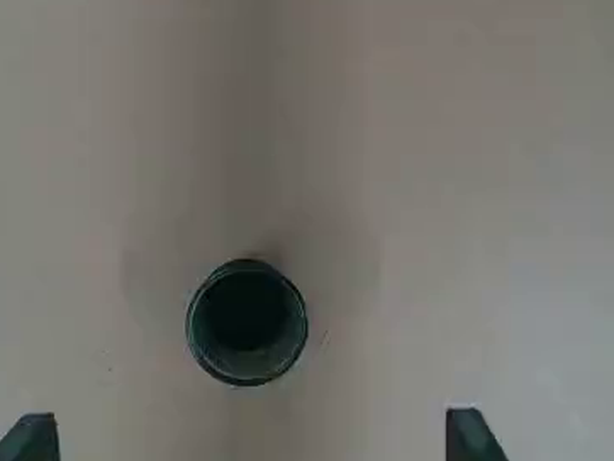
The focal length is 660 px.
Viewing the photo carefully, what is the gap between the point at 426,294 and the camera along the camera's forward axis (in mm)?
594

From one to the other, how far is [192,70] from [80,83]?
0.325 feet

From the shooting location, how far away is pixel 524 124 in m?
0.60

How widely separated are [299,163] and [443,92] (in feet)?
0.48

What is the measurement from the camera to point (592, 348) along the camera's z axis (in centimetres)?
60.6

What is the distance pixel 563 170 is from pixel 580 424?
9.06 inches

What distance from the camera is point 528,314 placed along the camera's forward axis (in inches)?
23.67

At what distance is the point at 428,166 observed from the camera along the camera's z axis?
59.1cm

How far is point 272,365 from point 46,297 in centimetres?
21.4

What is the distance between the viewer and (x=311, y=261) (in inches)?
23.07

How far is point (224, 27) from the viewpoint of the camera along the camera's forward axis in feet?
1.89

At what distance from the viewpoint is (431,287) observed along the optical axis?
1.951ft

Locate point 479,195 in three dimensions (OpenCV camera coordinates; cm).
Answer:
(15.5, -3.2, 59.6)

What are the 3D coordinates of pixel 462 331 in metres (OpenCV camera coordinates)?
(0.139, 0.089, 0.597)

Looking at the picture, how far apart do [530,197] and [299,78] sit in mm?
235

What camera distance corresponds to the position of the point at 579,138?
601 mm

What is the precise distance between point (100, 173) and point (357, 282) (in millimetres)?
245

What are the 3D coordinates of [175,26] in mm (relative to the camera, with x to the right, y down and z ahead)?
(-117, -182, 572)
